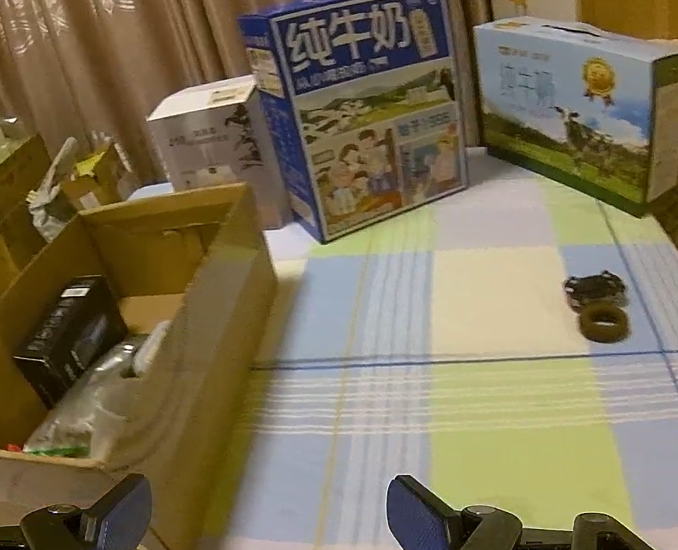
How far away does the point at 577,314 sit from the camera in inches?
18.64

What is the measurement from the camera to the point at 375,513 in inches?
13.36

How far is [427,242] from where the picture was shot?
0.608 meters

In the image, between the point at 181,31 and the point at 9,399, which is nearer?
the point at 9,399

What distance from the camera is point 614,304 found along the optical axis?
47.3 cm

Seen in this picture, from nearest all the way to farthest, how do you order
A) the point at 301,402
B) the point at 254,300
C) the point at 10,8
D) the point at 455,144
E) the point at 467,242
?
the point at 301,402 < the point at 254,300 < the point at 467,242 < the point at 455,144 < the point at 10,8

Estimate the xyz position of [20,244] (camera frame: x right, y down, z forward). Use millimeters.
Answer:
(-835, -109, 1210)

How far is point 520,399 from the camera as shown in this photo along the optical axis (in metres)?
0.405

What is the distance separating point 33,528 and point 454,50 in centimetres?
64.3

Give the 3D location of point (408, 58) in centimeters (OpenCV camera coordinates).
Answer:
(8.5, -25.2, 56.9)

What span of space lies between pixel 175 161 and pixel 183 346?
0.374 meters

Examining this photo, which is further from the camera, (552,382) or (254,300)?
(254,300)

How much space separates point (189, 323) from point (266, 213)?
341 mm

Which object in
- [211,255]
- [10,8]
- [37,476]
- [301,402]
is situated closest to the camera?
[37,476]

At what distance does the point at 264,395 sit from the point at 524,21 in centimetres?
63.2

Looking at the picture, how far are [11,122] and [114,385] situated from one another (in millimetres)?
1466

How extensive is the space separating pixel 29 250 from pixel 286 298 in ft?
3.402

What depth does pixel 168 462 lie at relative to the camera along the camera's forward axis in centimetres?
30.9

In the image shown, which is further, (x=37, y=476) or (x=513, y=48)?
(x=513, y=48)

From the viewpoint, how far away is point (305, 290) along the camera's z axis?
570 millimetres

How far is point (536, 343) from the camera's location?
0.452 meters

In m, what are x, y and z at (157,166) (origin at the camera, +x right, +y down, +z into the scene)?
(-0.653, -0.419, 1.833)

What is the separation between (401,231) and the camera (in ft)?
2.091
